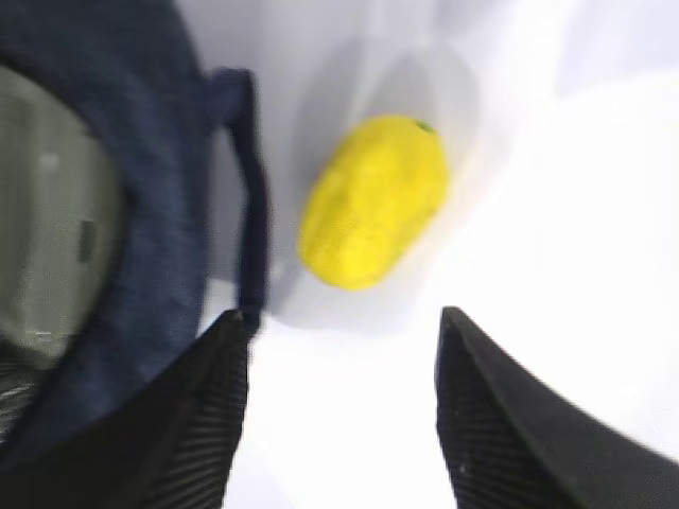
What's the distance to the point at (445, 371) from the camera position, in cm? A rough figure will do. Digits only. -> 11
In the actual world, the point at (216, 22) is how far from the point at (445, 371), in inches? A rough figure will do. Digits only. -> 13
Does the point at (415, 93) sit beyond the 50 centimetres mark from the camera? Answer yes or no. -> no
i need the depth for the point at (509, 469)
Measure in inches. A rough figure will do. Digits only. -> 3
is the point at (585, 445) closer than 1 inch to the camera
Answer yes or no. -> no
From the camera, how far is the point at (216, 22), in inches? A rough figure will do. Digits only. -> 14
